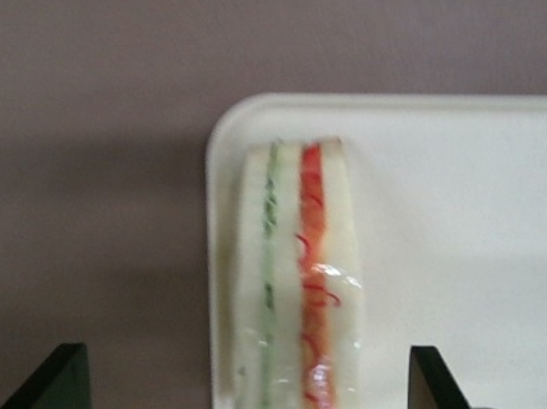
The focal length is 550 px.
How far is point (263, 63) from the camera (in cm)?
27.6
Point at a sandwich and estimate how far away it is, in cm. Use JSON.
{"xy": [295, 319], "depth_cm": 21.4}
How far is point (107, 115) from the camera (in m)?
0.282
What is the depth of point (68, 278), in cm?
29.7
